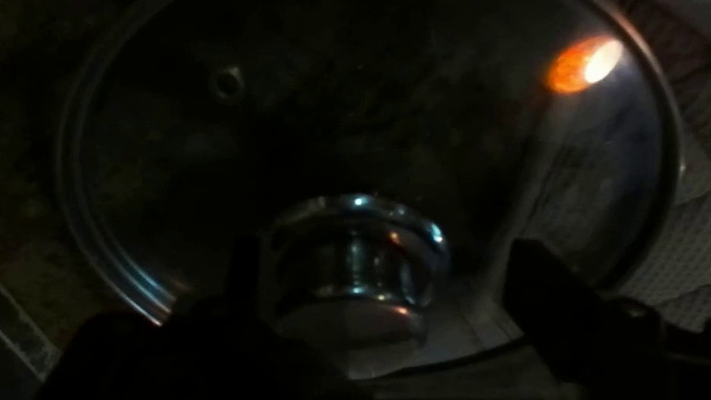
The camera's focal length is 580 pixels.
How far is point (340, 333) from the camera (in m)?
0.167
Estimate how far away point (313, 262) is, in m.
0.168
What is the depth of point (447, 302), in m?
0.230
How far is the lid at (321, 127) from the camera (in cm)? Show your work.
Real size ~ 18.4 cm
Endpoints: (75, 87), (673, 186)
Size in pixels = sqrt((673 - 75)**2 + (186 - 87)**2) = 606 px
Depth = focal length * real size / size in pixels = 580 * 18.4 / 606 = 17.6 cm
